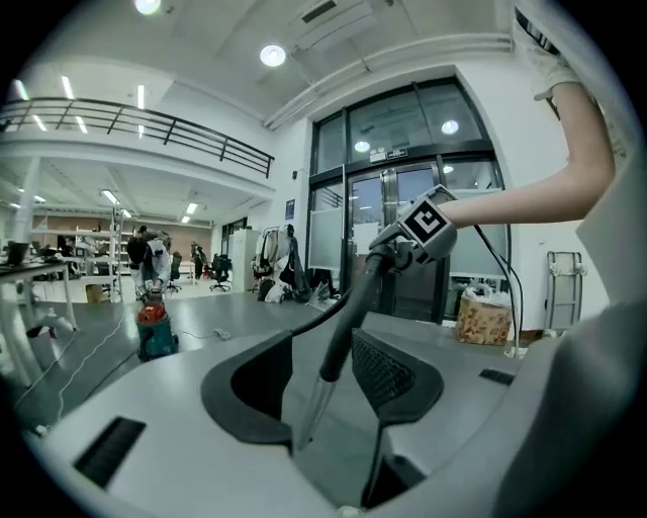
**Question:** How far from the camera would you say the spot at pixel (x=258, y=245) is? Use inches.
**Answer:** Around 145.4 inches.

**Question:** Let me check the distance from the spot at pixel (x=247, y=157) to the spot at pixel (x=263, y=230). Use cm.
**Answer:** Around 203.7 centimetres.

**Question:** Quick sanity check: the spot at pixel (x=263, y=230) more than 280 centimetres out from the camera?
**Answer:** Yes.

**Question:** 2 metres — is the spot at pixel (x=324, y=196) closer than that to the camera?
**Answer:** No.

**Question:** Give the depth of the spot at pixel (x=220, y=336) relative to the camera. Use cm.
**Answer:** Around 143.3 centimetres.

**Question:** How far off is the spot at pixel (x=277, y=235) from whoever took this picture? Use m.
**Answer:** Around 3.007 metres.

